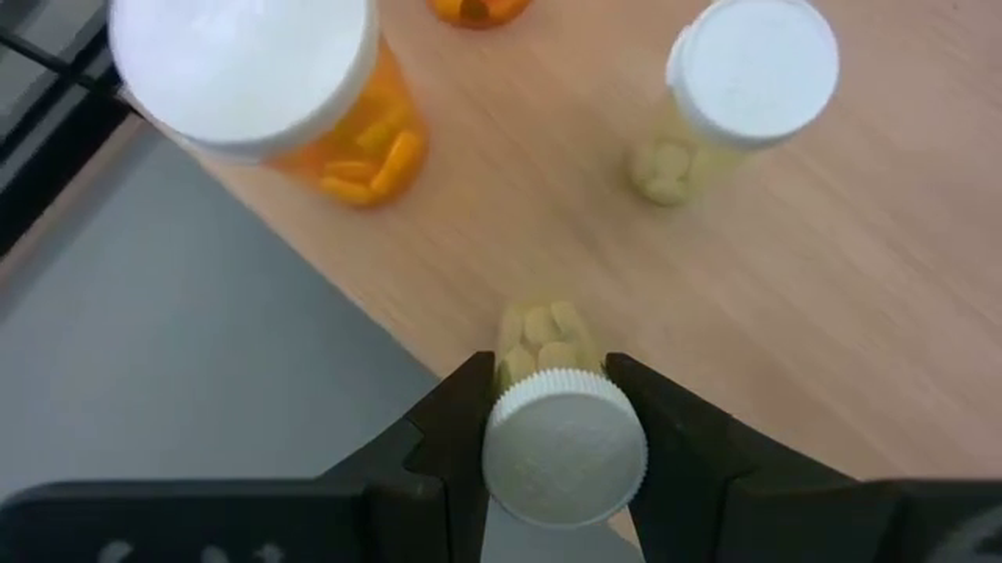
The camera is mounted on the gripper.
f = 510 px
Does the white cap near (565, 440) stretch wider than 4 centimeters?
[A] No [B] Yes
Answer:
A
how far is the yellow medicine bottle near (266, 75) from the white cap near (565, 440) in real life
[A] 12.4 centimeters [B] 7.6 centimeters [C] 20.2 centimeters [D] 4.6 centimeters
Answer:
B
